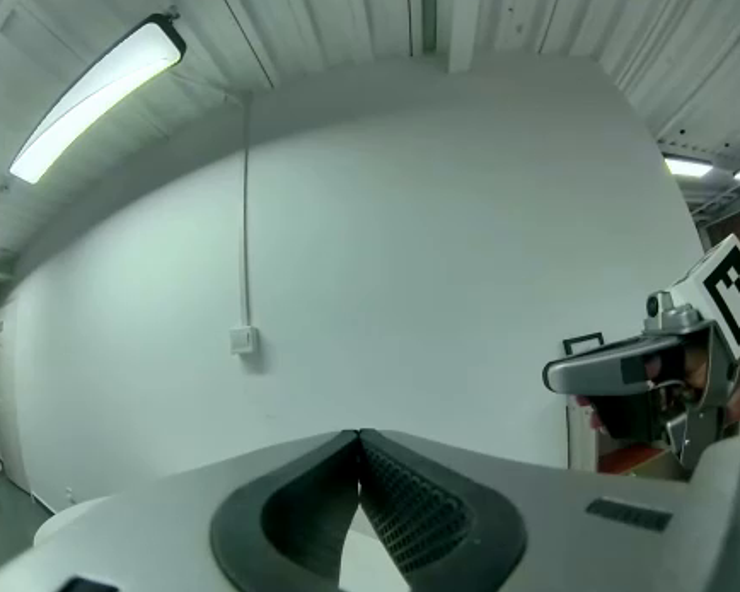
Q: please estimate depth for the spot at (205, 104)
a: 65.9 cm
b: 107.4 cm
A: b
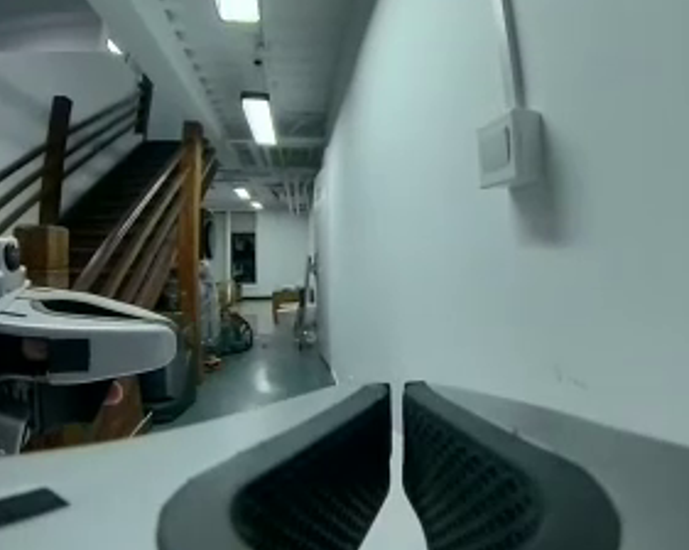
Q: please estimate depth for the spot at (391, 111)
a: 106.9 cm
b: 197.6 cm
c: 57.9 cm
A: a
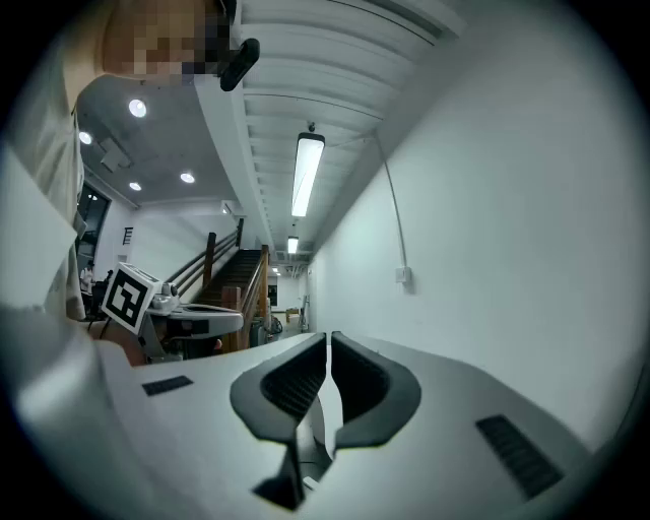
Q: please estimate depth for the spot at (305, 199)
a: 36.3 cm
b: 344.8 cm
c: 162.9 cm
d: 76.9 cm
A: c
